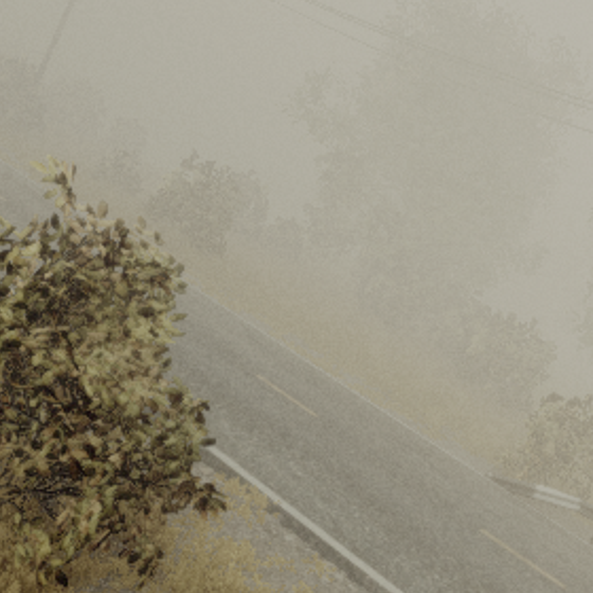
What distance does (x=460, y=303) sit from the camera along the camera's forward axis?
109 ft

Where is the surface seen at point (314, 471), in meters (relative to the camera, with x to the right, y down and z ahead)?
(0.37, 3.01, 11.56)

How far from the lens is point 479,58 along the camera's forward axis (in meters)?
29.5

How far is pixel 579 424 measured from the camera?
53.8 ft

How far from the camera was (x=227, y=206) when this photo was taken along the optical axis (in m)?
27.5

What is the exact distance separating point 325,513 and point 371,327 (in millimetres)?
18679

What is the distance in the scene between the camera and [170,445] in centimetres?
659

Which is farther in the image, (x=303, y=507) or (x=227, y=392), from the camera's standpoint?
(x=227, y=392)

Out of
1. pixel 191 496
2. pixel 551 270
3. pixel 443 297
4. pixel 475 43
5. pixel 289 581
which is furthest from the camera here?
pixel 551 270

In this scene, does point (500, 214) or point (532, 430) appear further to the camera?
point (500, 214)

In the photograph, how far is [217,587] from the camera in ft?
25.0

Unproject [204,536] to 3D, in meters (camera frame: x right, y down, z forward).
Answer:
(-1.10, 3.04, 8.66)

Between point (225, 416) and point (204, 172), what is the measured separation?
15901 millimetres

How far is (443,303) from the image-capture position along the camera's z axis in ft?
109

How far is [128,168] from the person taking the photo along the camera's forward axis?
33312 mm

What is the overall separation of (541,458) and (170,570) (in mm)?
12061

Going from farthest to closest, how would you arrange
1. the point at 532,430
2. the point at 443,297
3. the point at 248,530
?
the point at 443,297, the point at 532,430, the point at 248,530

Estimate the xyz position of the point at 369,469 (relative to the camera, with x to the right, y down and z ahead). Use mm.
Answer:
(1435, 3279, 12594)

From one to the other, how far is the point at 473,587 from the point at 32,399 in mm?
6806

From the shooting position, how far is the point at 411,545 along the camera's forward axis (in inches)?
408

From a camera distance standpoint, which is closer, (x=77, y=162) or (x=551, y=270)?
(x=77, y=162)

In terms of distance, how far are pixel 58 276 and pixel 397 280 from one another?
84.8 ft

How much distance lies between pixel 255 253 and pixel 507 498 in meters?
20.0
